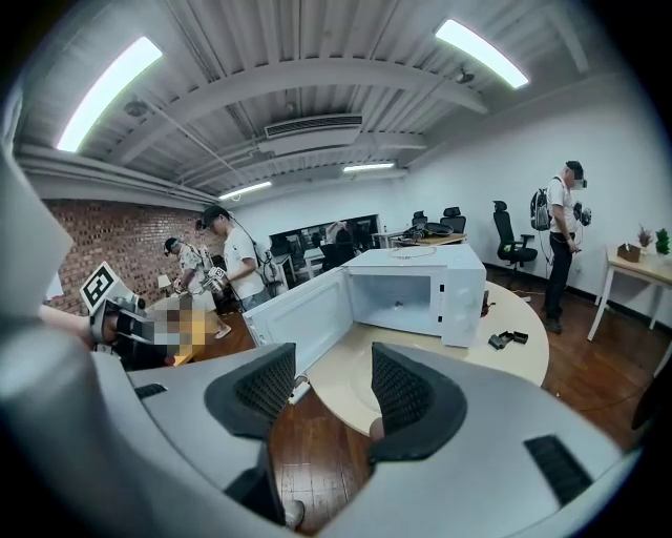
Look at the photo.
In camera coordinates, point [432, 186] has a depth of 3.15 metres.
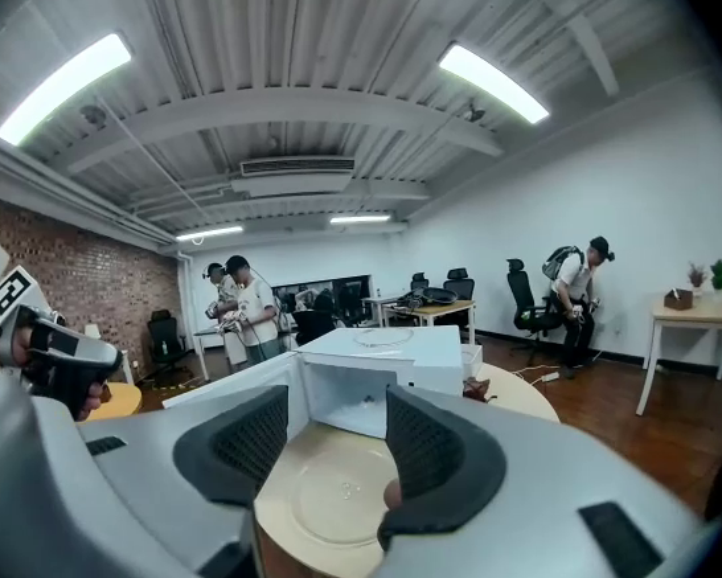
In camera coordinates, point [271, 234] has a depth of 3.90 metres.
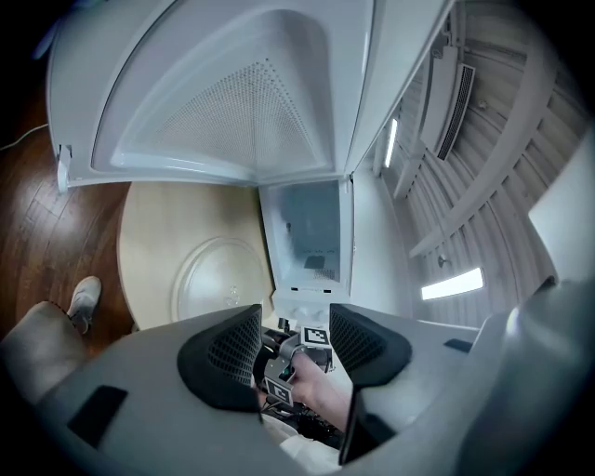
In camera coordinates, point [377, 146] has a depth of 3.20 metres.
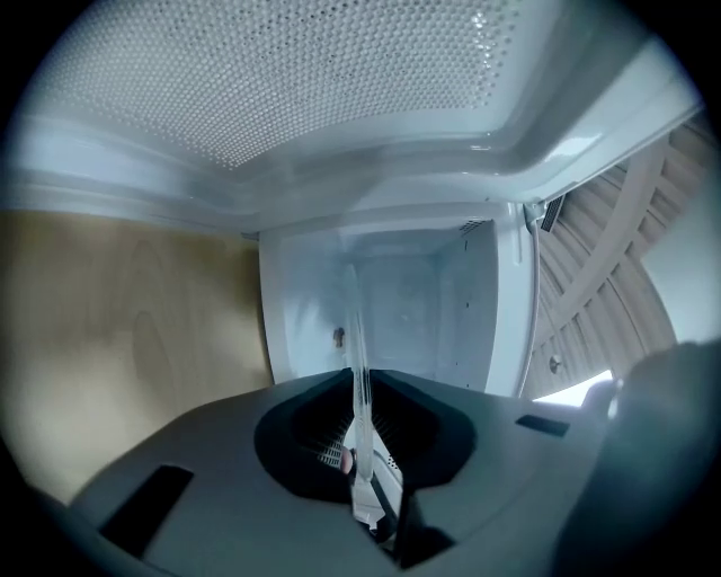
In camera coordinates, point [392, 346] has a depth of 0.36 metres.
